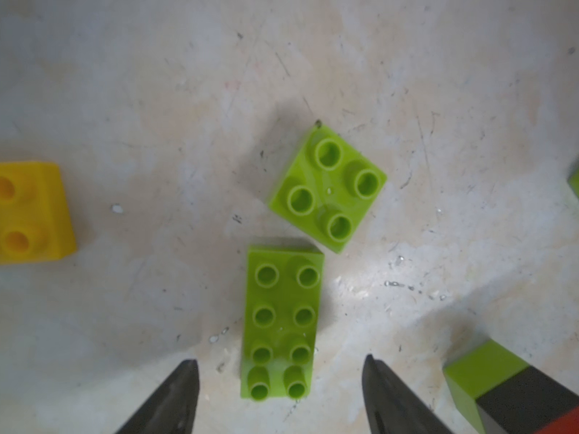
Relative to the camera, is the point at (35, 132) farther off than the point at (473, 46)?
no
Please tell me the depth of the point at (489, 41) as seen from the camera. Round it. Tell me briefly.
I'd say 10 centimeters.
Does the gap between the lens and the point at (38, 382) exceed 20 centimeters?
no
